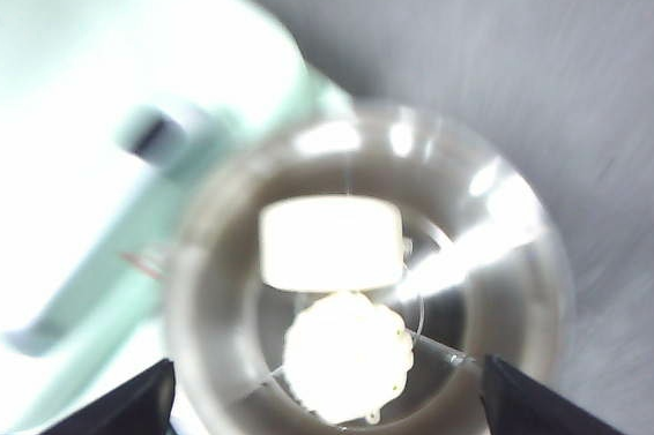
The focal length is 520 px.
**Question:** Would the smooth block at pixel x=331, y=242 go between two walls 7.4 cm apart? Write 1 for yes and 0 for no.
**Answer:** 1

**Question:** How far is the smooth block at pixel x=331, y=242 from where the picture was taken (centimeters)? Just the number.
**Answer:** 21

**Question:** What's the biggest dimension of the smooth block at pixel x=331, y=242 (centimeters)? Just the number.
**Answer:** 6

